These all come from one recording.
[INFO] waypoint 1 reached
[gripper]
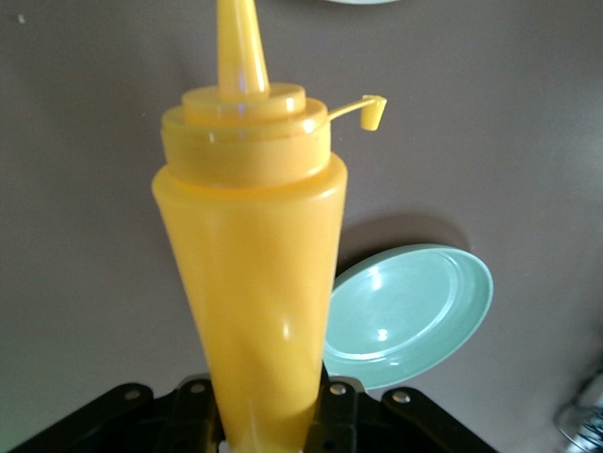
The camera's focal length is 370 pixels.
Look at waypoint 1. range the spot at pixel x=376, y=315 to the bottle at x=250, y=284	31.0 centimeters.
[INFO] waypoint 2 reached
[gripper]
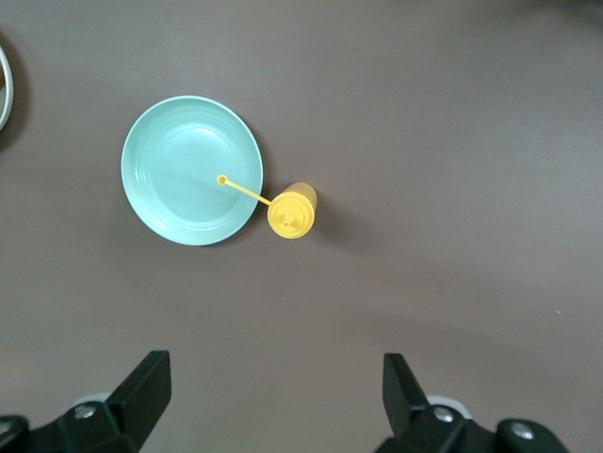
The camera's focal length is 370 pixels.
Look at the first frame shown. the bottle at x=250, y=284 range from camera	7.6 centimeters.
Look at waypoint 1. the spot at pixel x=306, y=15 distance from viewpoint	20.1 centimeters.
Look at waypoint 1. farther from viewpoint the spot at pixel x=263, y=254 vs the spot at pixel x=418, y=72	The spot at pixel x=418, y=72.
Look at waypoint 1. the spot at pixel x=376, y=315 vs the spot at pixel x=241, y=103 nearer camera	The spot at pixel x=241, y=103.
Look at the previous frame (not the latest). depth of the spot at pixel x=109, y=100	20.1 centimeters.
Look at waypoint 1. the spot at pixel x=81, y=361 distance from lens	30.9 centimeters.
